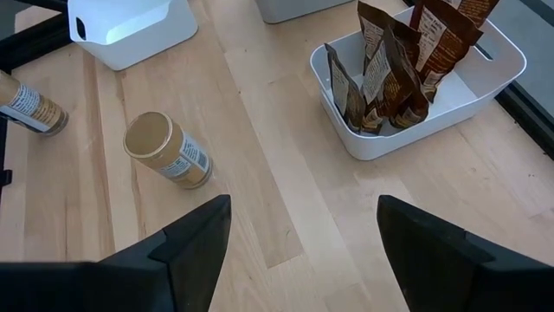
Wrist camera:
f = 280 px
Input: Annotating this image, I draw a line starting at the gripper and ending at the tan jar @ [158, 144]. Does it head left or right?
Output: Left.
Input: Would swinging the camera right bring the tan jar closer to the middle of the image?
Output: No.
